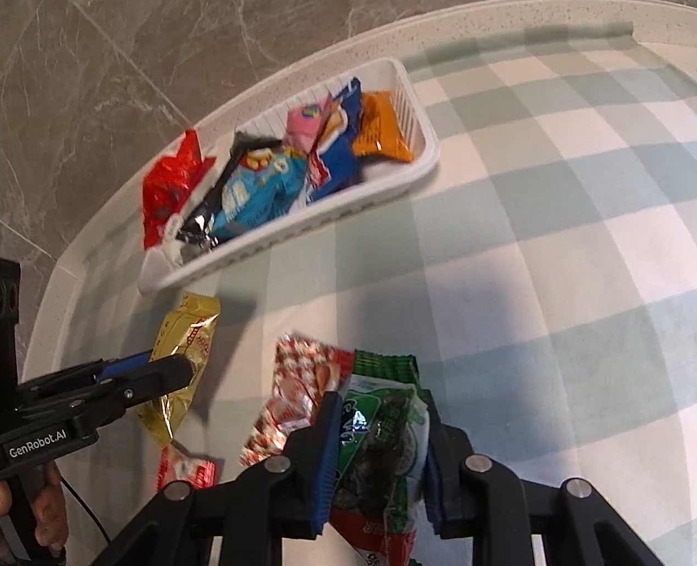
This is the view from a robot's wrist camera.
Please report the distance between the lens and the red-and-white checked packet at pixel (297, 391).
A) 309 mm
B) 576 mm
C) 166 mm
C
What's the range from the camera to the tray at pixel (418, 165)?
A) 83 mm
B) 178 mm
B
How much distance separates the camera from the green snack packet at pixel (382, 429)?
A) 55 mm
B) 98 mm
B
How far is the gold snack packet at pixel (184, 341) from where the picture was taken?
A) 89 mm
B) 345 mm
C) 46 mm
D) 176 mm
D
Which one is farther, camera-wise: the point at (655, 357) or the point at (364, 113)?
A) the point at (364, 113)
B) the point at (655, 357)
A
Estimate the real-world distance between the red-and-white checked packet at pixel (297, 391) and the tray at pixel (418, 165).
A) 96 mm
B) 67 mm
C) 138 mm
D) 199 mm
C
Camera-to-point at (549, 411) range?
A) 67 mm
B) 117 mm
B
